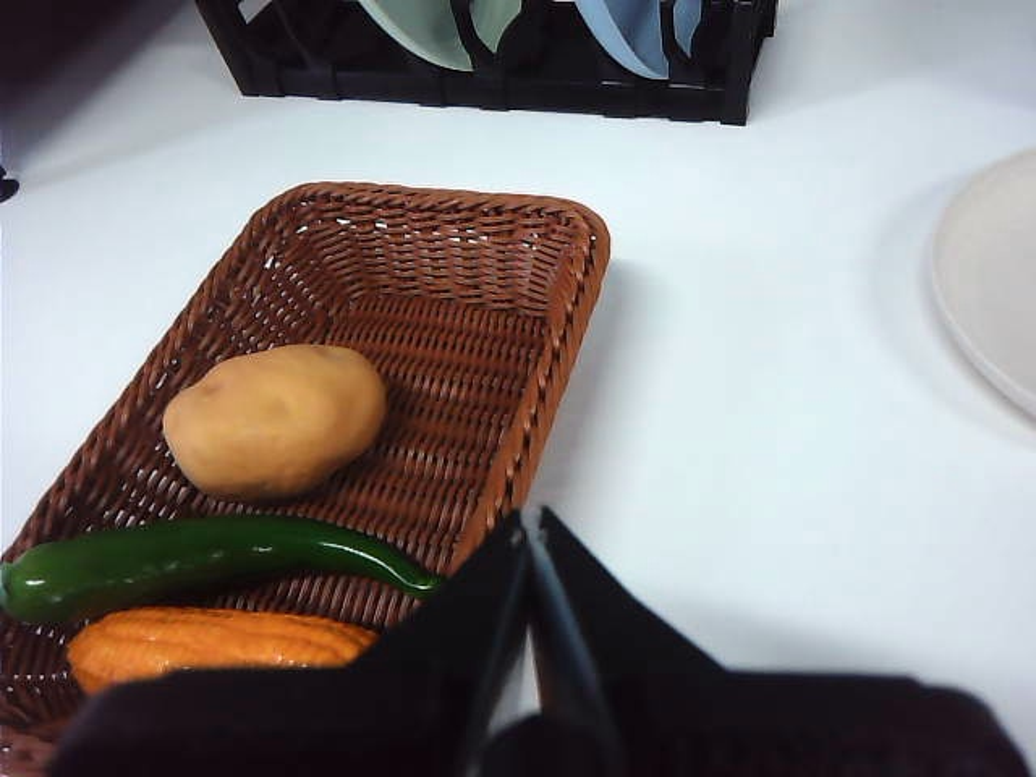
Query: To move the dark green cucumber off the picture by the shortest route, should it be slid right or left?
Result: left
Query: Suppose a half-photo thumbnail must exclude the tan potato. Which half, right or left, should it show?
Result: right
Query: Suppose the left side of the image were blacked out. Would the dark green cucumber be hidden?
Result: yes
Query: To make the centring error on the orange corn worse, should the camera be rotated left or right?
Result: right
Query: Would cropping away the left half of the photo leave the orange corn in it?
Result: no
